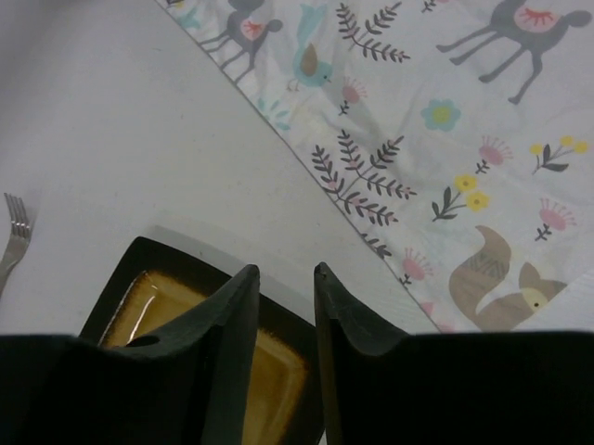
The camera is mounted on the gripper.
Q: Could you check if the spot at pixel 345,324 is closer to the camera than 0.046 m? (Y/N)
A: N
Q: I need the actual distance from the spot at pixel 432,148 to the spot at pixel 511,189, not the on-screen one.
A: 0.060 m
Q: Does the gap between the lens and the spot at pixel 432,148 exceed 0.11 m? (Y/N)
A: Y
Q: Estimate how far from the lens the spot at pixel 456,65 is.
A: 0.272 m
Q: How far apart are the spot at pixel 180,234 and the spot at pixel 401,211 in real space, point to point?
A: 0.179 m
